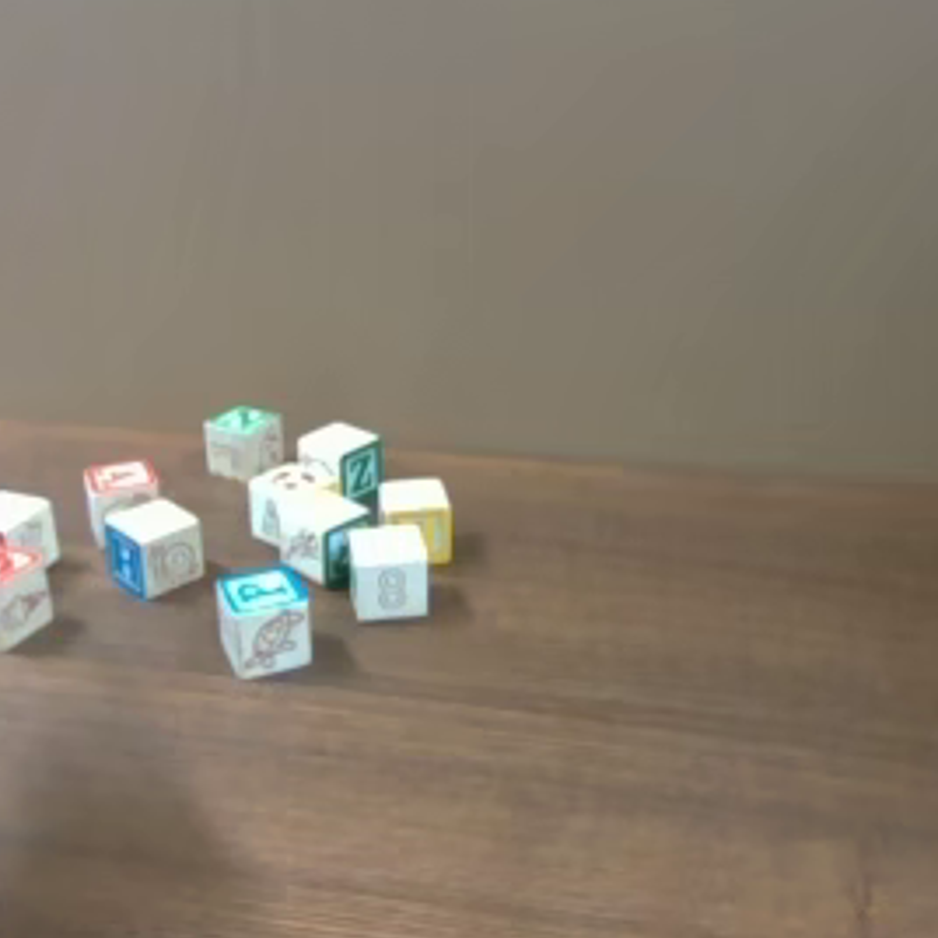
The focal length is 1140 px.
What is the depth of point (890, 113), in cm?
54.6
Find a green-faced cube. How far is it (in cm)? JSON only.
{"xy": [344, 449], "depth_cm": 55.4}
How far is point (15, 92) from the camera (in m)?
0.595
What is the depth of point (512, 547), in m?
0.538
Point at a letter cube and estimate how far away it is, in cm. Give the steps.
Pixel: (155, 558)
Edges: (150, 502), (159, 596)
Apparent size = √((159 − 150)² + (596 − 502)²) = 94 px
Real size ≈ 4.1 cm
Depth = focal length × real size / apparent size = 1140 × 4.1 / 94 = 49.7 cm
